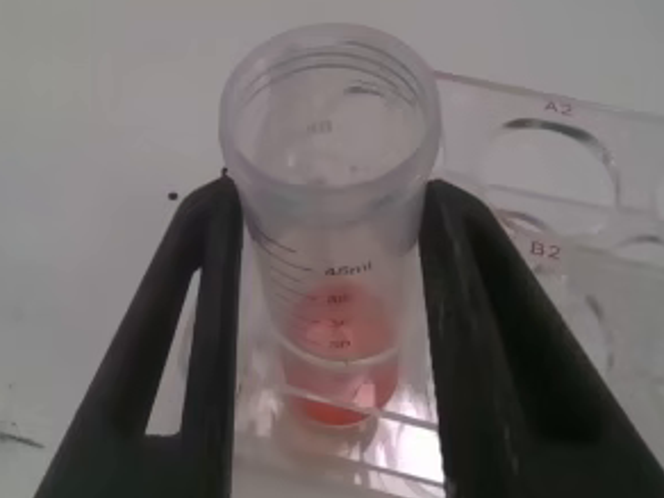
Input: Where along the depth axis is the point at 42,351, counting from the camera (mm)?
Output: I'd say 204 mm.
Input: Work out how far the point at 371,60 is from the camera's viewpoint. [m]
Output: It's 0.124 m away.
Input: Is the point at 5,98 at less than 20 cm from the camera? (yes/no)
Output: no
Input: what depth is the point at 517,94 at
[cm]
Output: The camera is 25.5 cm from the point at 517,94.
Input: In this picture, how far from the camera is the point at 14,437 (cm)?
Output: Roughly 19.3 cm from the viewpoint.
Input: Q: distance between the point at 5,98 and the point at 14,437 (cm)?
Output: About 11.7 cm apart.
